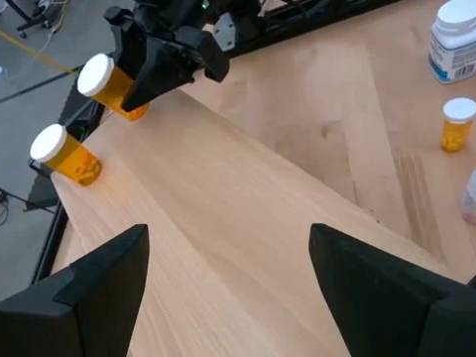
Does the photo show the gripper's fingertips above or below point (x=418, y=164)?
below
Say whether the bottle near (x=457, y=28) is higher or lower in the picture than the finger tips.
higher
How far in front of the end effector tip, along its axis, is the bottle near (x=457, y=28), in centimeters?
27.3
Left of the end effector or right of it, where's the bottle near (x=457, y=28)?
right
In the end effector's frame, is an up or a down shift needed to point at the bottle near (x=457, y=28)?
up
